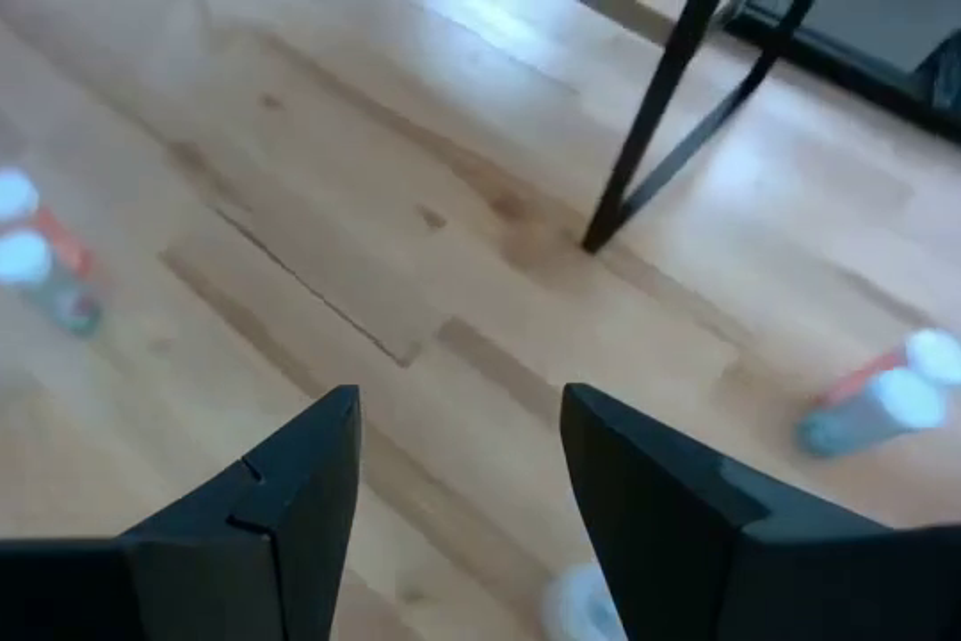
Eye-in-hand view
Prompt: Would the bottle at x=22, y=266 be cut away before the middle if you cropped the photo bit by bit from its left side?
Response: yes

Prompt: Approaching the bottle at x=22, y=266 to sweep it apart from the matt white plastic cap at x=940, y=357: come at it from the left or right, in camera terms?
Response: right

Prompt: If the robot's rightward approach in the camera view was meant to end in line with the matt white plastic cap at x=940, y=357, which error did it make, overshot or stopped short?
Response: stopped short

